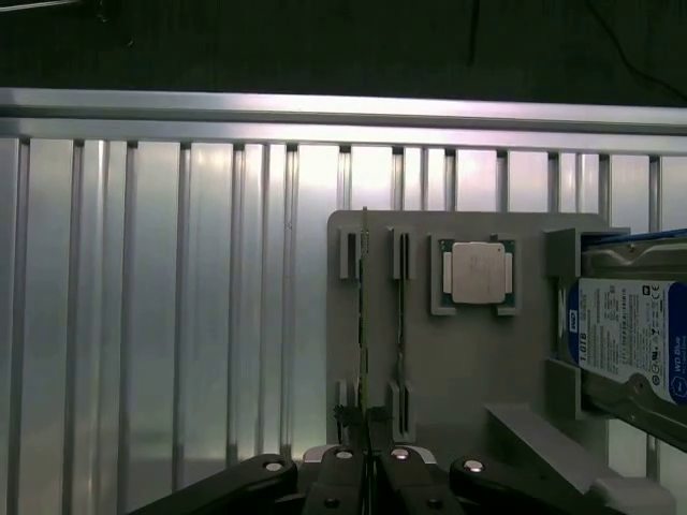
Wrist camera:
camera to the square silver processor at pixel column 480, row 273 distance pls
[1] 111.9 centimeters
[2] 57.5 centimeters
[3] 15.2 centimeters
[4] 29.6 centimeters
[4]
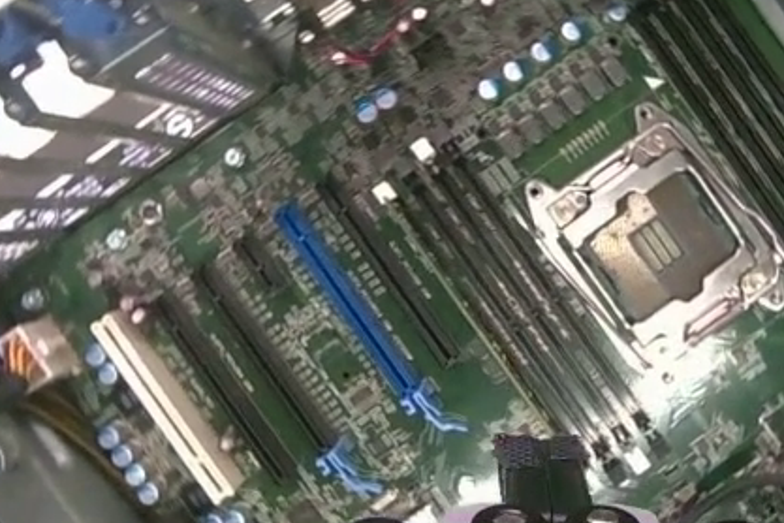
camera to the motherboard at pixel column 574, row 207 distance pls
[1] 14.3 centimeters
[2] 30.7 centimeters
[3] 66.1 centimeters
[2]
